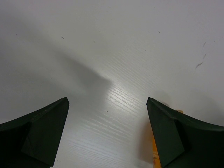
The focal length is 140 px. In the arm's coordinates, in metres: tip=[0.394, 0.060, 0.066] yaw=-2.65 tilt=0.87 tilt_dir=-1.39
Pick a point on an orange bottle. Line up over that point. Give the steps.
Orange bottle: at (154, 154)
Where the gripper would land: (95, 94)
Error right in the picture ≈ 0.088 m
Error up in the picture ≈ -0.098 m
Picture right, in the arm's axes = (cos(yaw), sin(yaw)) = (cos(-2.65), sin(-2.65)) = (-0.882, -0.472)
Picture up, in the arm's axes = (-sin(yaw), cos(yaw)) = (0.472, -0.882)
Move = error right * picture right + error up * picture up = 0.088 * (-0.882, -0.472) + (-0.098) * (0.472, -0.882) = (-0.124, 0.045) m
New position = tip + move = (0.394, 0.060) + (-0.124, 0.045) = (0.270, 0.105) m
Distance to move = sqrt((-0.124)^2 + 0.045^2) = 0.132 m
Lined up to begin with (within 0.02 m)? 0.132 >= 0.02, so no
